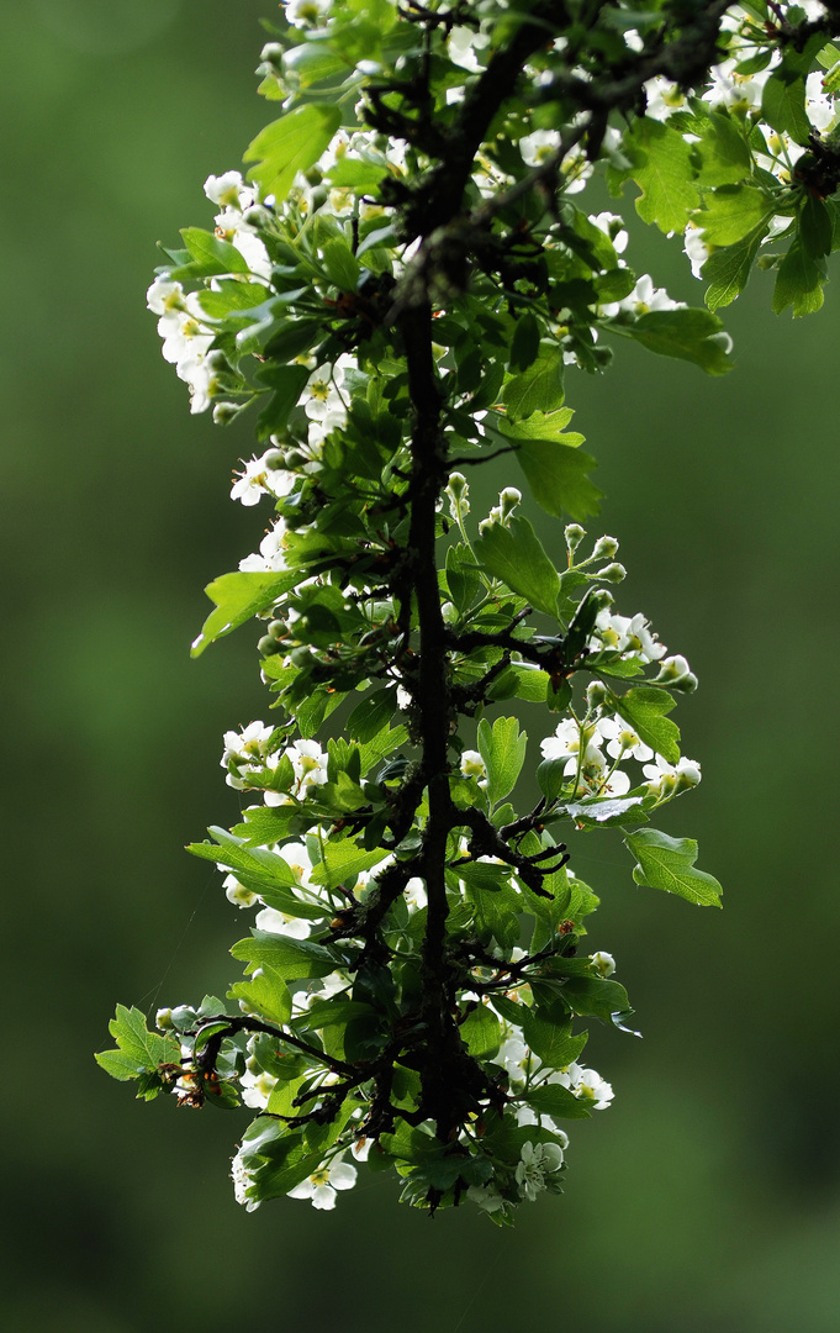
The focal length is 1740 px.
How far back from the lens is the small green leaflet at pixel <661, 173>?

427mm

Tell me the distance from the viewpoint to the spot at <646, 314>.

411mm

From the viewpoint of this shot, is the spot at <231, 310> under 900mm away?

Yes

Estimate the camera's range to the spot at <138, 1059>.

466mm

